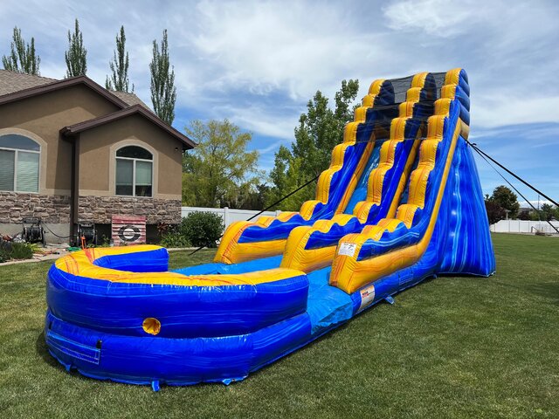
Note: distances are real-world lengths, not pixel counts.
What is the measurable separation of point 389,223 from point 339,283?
1853 mm

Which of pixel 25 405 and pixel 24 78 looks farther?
pixel 24 78

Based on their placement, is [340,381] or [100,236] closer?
[340,381]

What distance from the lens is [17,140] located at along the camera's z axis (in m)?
11.6

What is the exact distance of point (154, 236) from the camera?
1339 cm

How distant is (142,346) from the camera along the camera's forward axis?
121 inches

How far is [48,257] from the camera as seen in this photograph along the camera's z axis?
9.38 m

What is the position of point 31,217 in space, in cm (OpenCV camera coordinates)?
(-702, 23, 1173)

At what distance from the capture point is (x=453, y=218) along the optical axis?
795 cm

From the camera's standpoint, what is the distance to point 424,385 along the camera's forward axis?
10.9ft

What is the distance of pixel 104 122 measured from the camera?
1208 cm

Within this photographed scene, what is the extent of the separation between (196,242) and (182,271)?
24.7ft

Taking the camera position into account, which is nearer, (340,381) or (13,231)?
(340,381)

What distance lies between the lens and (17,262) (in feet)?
28.4

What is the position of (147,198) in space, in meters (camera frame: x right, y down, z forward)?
(-4.12, -0.34, 12.94)

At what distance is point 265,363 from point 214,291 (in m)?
0.84

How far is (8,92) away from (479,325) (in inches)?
531

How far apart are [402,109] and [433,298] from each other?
15.1 feet

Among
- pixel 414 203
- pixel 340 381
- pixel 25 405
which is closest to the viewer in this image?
pixel 25 405

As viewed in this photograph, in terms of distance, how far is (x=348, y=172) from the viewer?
8.88 metres

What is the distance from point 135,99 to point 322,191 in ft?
33.9

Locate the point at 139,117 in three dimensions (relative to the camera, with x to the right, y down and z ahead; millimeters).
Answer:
(-4340, -2852, 12859)

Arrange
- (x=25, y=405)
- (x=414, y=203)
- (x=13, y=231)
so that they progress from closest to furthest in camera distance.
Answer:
(x=25, y=405) → (x=414, y=203) → (x=13, y=231)
